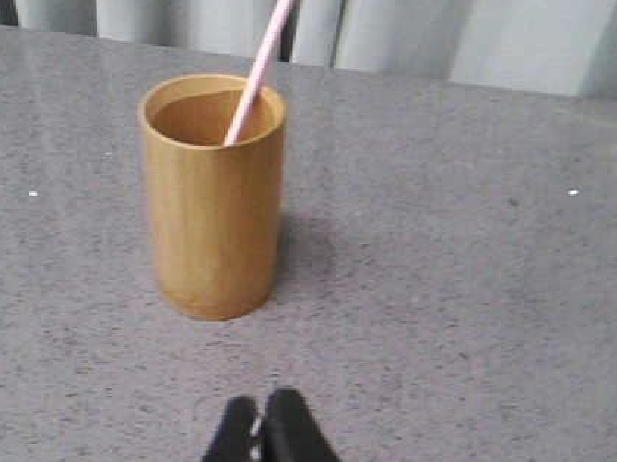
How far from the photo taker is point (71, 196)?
1.746 feet

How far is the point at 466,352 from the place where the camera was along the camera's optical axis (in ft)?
1.471

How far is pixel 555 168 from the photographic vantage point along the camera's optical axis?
61.7cm

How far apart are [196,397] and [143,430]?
3.5 cm

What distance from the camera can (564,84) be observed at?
716 millimetres

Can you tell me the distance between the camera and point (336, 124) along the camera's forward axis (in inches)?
25.30

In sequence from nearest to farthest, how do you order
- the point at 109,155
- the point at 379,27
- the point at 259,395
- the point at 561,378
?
1. the point at 259,395
2. the point at 561,378
3. the point at 109,155
4. the point at 379,27

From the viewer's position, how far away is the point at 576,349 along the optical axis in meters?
0.460

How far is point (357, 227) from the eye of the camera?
533mm

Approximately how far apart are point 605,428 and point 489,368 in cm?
6.8

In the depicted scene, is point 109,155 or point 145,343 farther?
point 109,155

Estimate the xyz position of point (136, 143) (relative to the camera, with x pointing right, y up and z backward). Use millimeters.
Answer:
(-142, 72, -593)

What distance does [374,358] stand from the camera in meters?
0.437

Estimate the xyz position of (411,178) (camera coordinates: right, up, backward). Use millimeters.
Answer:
(82, 42, -588)

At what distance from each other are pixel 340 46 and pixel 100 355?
42.5cm

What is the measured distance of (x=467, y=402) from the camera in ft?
1.375

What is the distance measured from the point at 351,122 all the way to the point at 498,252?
190mm

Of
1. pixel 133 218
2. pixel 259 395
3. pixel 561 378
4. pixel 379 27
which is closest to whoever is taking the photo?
pixel 259 395

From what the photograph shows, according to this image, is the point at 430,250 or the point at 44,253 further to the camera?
the point at 430,250

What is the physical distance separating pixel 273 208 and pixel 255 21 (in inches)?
13.65

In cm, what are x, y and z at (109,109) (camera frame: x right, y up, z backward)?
(-17.4, 10.6, -62.9)

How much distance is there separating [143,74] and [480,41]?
33.1 cm

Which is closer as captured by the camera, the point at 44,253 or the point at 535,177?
the point at 44,253
